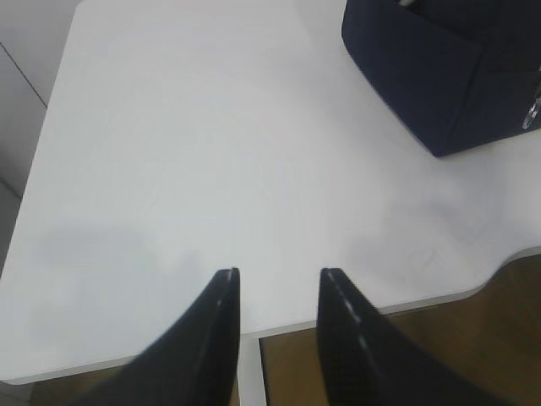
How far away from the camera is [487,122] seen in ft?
1.20

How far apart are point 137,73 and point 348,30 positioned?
0.919 feet

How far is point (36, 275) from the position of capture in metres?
0.38

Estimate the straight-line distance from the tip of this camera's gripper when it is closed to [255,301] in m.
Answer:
0.23

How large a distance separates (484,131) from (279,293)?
234 millimetres

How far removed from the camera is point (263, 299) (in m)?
0.34

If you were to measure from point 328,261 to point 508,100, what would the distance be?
0.660 ft

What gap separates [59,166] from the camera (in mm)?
466

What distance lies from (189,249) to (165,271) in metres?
0.03

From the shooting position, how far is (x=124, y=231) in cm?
40.1

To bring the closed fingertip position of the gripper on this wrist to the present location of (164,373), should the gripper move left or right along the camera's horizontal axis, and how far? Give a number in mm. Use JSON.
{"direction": "left", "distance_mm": 20}

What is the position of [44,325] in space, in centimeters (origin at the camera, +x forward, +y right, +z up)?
(35.1, -19.1, -11.3)

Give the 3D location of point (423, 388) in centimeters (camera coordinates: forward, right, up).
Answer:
(6.4, 2.3, -3.0)

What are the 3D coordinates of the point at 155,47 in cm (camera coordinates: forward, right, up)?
(59.1, -16.4, 20.1)

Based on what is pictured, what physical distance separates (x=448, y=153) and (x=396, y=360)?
35.7cm

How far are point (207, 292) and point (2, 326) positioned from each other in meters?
0.34

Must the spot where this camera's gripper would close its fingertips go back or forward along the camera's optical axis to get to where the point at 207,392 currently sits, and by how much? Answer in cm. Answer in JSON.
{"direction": "back", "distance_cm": 5.1}

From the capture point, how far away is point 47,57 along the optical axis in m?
0.75

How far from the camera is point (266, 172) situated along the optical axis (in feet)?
1.39

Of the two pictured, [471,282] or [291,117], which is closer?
[471,282]

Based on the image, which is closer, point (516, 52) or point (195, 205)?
point (516, 52)

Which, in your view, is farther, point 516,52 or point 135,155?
point 135,155

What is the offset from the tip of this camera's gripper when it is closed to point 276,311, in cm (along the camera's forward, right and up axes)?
(21.6, 0.1, -6.3)

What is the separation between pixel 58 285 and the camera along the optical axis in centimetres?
37.3

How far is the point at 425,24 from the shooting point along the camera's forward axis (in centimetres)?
34.2

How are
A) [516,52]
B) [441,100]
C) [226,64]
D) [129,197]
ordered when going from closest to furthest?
[516,52] < [441,100] < [129,197] < [226,64]

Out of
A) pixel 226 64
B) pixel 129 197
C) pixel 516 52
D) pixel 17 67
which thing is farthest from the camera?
pixel 17 67
